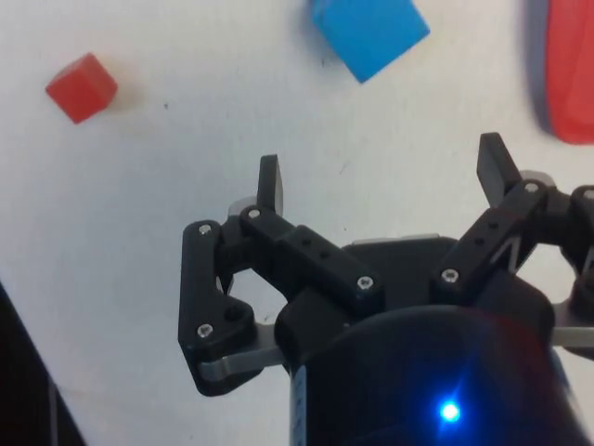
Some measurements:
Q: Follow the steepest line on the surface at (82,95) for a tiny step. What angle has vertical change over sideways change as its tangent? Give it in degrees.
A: 4
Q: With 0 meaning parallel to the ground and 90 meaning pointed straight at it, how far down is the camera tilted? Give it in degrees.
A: 53
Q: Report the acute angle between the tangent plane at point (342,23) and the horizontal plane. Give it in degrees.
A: 8
